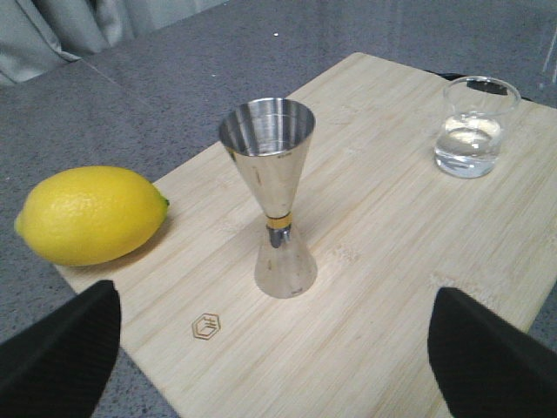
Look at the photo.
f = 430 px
Prompt: In the direction the fingers point, how far is the small stamped logo ahead of the jaws?
Response: 115 millimeters

Prompt: is the small stamped logo left of the jaws
(yes/no)
Response: yes

Prompt: Is moving up or moving down in the wrist cam view what aims the gripper at the small stamped logo?
Response: down

